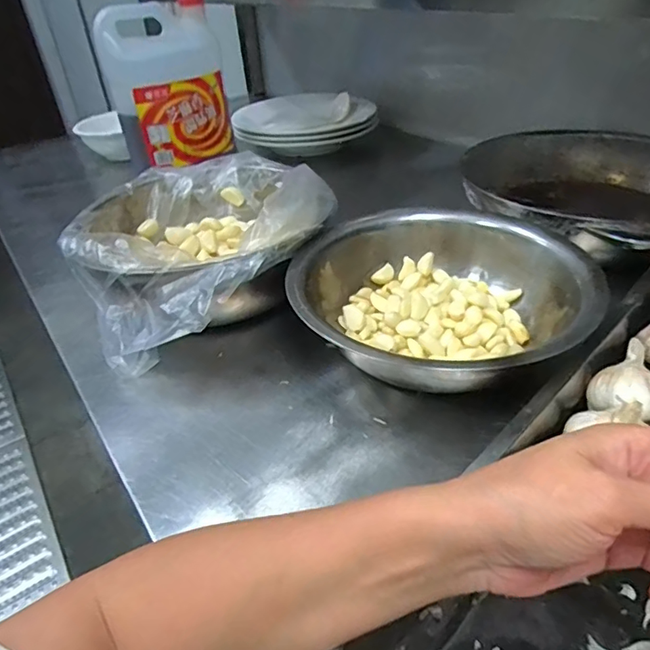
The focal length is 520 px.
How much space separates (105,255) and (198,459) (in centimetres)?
22.4

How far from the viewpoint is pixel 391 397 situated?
0.494 m

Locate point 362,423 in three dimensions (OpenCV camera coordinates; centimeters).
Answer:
(3.3, 8.6, 44.9)

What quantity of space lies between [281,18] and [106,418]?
1429 mm

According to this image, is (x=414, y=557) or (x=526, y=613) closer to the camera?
(x=414, y=557)

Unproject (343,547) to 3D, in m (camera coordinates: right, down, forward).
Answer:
(0.009, 0.107, 0.249)

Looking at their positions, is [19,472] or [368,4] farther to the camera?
[19,472]

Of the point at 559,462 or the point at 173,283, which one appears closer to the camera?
the point at 559,462

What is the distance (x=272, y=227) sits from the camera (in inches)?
20.49

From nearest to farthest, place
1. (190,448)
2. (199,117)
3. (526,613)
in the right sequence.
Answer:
(526,613)
(190,448)
(199,117)

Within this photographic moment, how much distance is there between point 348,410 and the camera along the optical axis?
465 millimetres

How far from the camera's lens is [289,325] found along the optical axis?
0.590 m

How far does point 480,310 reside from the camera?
526 mm

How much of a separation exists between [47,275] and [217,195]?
270 mm

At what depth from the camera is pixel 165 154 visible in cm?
88.1

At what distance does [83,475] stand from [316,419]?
4.429 feet

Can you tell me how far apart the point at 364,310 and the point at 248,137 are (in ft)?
2.177

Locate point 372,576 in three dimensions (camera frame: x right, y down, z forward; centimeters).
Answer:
(2.3, 11.9, 24.5)

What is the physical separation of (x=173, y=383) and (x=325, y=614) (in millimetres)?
315

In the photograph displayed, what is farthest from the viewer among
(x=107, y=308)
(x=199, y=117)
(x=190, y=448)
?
(x=199, y=117)

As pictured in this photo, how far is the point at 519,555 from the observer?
0.220 meters

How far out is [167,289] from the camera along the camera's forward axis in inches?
19.22

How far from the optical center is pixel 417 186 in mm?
1143
